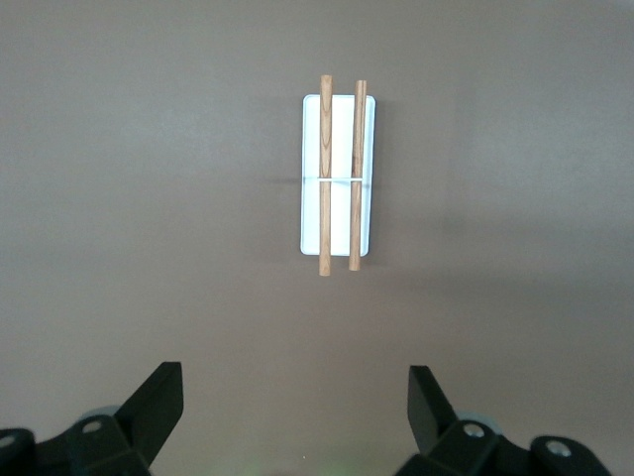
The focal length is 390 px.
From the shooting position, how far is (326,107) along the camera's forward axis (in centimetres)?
45.1

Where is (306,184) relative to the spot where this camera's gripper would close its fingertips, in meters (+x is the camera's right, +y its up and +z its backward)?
(-0.010, 0.150, -0.424)

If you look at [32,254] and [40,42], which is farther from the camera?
[32,254]

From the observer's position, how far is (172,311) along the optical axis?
63.6cm

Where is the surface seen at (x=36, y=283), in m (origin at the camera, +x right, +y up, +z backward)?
(-0.473, -0.068, -0.633)

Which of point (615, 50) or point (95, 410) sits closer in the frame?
point (615, 50)

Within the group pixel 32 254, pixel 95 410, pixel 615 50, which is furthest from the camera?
pixel 95 410

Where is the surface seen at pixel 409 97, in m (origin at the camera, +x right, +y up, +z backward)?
(0.132, 0.214, -0.566)

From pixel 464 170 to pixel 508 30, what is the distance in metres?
0.204

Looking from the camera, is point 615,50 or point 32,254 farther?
point 32,254

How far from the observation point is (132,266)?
0.624 meters

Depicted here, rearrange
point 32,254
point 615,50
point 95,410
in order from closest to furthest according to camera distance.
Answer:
1. point 615,50
2. point 32,254
3. point 95,410

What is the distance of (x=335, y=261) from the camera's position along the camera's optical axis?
2.012ft

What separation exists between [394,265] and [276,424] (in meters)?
0.346

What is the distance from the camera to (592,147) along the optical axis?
1.861 ft

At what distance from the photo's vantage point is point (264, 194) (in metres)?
0.598

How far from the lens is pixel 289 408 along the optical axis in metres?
0.658

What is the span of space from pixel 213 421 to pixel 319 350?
23.1cm

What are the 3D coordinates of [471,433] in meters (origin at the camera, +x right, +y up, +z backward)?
(0.041, -0.052, -0.104)

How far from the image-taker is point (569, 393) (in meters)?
0.632

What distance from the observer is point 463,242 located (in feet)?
1.969

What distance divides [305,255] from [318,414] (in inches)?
10.98

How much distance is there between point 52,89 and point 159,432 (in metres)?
0.642

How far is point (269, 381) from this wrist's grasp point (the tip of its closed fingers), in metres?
0.522

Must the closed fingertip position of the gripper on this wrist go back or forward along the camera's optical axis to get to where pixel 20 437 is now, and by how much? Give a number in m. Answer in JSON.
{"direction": "back", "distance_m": 0.066}

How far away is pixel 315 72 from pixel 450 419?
0.544 m

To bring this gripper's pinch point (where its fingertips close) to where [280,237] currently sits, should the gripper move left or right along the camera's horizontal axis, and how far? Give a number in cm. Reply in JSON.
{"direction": "left", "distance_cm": 5.2}
